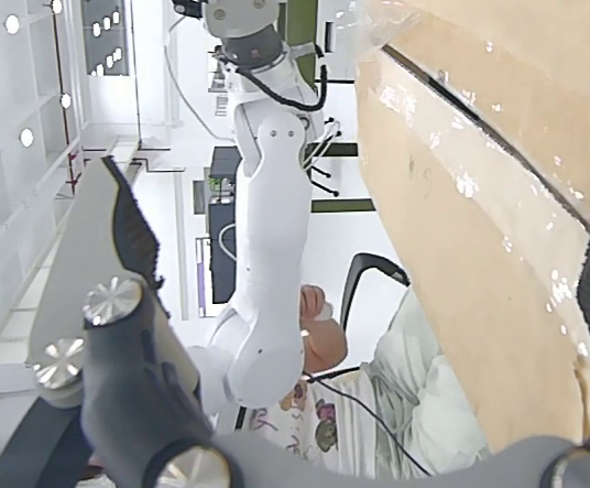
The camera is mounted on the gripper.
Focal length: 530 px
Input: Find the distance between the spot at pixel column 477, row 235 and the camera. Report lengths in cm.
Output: The camera is 19.5 cm from the spot at pixel column 477, row 235.
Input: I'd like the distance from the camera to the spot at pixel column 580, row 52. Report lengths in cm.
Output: That's 11.4 cm.
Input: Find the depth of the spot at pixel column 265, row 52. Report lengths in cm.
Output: That's 52.4 cm.
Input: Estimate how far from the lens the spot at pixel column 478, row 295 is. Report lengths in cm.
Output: Somewhere near 20.3 cm.
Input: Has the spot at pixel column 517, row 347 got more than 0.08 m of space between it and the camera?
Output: Yes.
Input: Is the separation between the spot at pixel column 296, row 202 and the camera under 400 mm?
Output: No.
